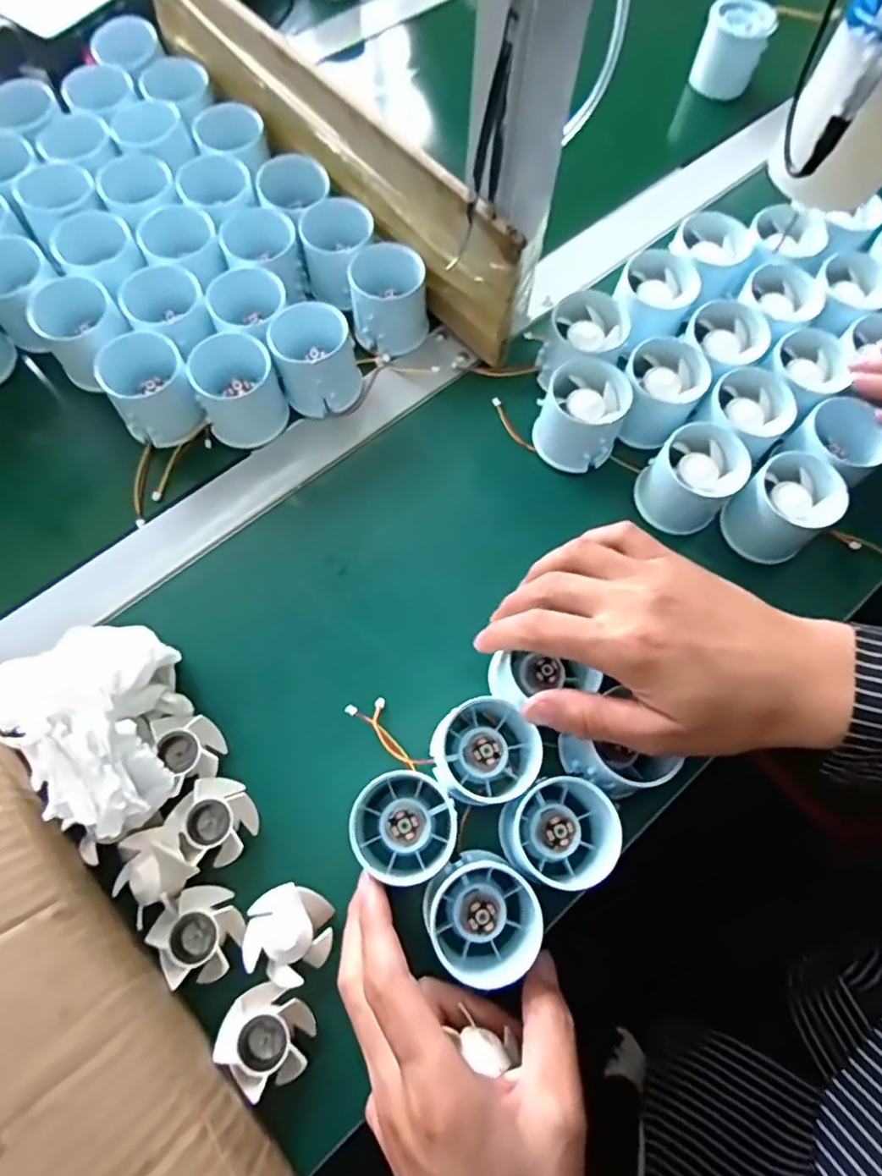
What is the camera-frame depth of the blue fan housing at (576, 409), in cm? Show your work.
Opposite edges: (601, 360), (557, 471)
Real span across the line of sight: about 7.8 cm
Span in pixels = sqrt((601 - 557)^2 + (471 - 360)^2) = 119 px
Focal length: about 630 px
Distance = focal length * real span / span in pixels = 630 * 7.8 / 119 = 41.3 cm
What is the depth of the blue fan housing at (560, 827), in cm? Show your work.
Opposite edges: (498, 834), (622, 834)
Real span across the line of sight: about 6.4 cm
Span in pixels = 622 - 498 = 124 px
Distance = focal length * real span / span in pixels = 630 * 6.4 / 124 = 32.5 cm
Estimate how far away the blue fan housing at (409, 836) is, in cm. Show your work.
Opposite edges: (402, 769), (402, 888)
Real span across the line of sight: about 6.2 cm
Span in pixels = 888 - 769 = 119 px
Distance = focal length * real span / span in pixels = 630 * 6.2 / 119 = 32.8 cm
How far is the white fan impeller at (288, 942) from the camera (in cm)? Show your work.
Opposite edges: (288, 883), (288, 989)
Real span across the line of sight: about 5.4 cm
Span in pixels = 989 - 883 = 106 px
Distance = focal length * real span / span in pixels = 630 * 5.4 / 106 = 32.1 cm
